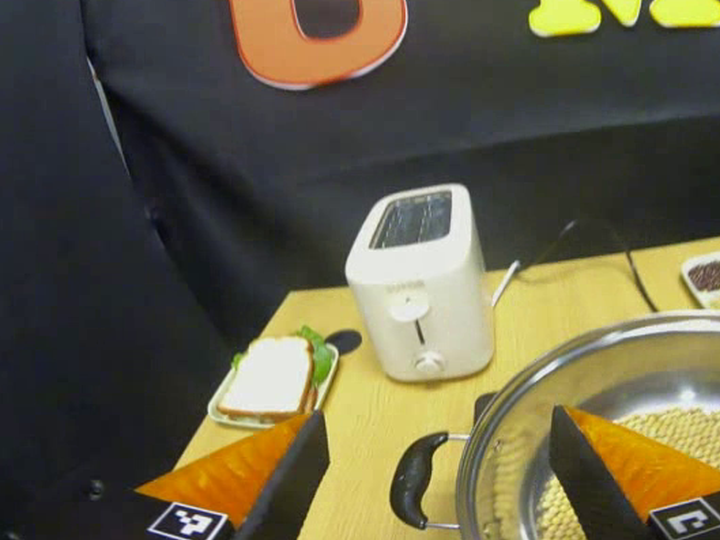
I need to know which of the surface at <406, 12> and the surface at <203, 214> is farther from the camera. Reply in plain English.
It's the surface at <203, 214>.
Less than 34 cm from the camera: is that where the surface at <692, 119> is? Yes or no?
No.
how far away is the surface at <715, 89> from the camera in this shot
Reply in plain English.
That's 45.1 cm.
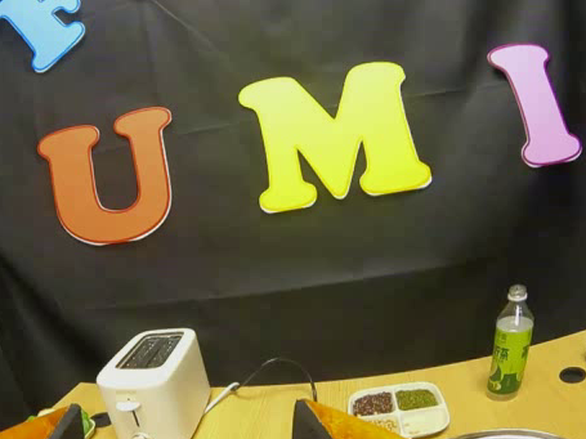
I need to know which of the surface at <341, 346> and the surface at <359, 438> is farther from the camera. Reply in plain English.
It's the surface at <341, 346>.
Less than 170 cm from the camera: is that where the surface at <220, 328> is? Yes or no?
Yes.
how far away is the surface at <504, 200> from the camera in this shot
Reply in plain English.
That's 78.5 cm.
